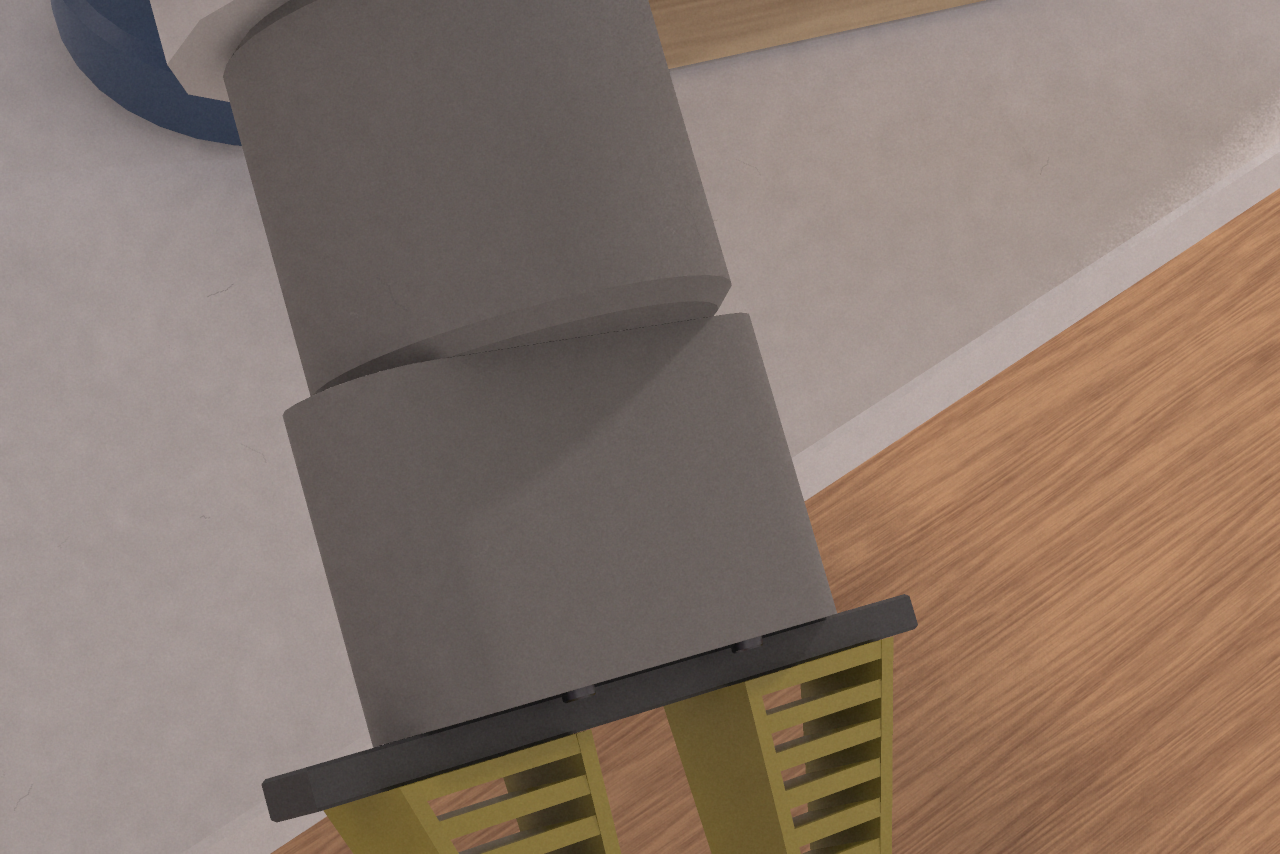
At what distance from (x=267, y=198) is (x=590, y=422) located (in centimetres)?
5.8

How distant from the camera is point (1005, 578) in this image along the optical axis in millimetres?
1485

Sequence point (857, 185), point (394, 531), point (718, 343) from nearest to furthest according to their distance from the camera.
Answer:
point (394, 531), point (718, 343), point (857, 185)

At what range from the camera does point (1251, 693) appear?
1.452 m

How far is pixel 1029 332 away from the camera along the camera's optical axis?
713 millimetres

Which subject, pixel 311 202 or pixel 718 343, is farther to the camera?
pixel 718 343

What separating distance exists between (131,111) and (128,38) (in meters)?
0.030

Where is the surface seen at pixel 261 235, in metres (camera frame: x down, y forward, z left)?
(-0.057, 0.695, 0.112)

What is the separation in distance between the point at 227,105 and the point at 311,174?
0.371m

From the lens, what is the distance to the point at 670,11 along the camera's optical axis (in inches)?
28.22

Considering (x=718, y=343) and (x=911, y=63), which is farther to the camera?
(x=911, y=63)

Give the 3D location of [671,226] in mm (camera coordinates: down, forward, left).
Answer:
(-29, 337, -5)

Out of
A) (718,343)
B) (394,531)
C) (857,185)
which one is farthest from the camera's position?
(857,185)

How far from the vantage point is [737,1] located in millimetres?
724

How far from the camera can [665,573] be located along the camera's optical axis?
344 mm

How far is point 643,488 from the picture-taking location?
1.132 ft

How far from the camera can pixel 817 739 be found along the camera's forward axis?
0.362 metres

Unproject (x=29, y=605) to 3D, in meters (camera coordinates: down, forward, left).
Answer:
(0.047, 0.622, 0.161)

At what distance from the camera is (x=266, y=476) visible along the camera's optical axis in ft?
2.129

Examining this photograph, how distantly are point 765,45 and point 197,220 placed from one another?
188mm

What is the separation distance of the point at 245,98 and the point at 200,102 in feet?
1.180

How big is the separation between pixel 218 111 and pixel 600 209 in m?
0.391
